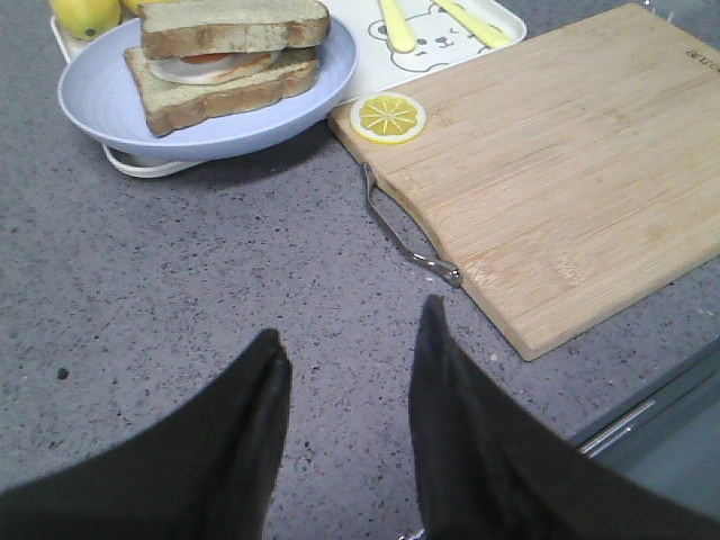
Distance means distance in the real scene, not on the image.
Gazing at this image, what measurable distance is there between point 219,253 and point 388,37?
0.277 m

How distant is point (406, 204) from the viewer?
370 mm

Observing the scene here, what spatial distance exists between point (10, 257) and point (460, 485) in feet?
1.193

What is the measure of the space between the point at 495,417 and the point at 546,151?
1.124ft

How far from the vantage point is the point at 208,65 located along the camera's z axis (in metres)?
0.408

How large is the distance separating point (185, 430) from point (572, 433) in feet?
0.831

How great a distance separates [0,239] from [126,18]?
0.269 metres

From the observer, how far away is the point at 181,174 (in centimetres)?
40.5

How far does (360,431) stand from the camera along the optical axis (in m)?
0.285

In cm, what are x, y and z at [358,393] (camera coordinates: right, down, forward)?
(-0.1, 8.0, 29.8)

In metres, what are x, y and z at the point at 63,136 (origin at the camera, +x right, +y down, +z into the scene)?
(-0.232, -0.084, 0.433)

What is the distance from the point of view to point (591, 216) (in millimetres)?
355

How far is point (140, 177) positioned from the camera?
1.325 feet

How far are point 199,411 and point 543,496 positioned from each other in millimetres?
50

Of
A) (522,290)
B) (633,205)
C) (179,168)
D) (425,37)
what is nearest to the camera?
(522,290)

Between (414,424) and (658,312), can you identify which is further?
(658,312)

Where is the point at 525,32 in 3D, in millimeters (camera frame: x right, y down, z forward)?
(148, -191, 498)

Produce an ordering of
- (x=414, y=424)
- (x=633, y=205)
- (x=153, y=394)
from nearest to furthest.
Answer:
(x=414, y=424)
(x=153, y=394)
(x=633, y=205)

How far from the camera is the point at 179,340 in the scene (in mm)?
319

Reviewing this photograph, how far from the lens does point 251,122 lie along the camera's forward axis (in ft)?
1.349

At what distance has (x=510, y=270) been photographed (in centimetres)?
32.7

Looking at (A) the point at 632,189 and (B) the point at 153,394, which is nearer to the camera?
(B) the point at 153,394

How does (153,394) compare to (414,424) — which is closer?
(414,424)
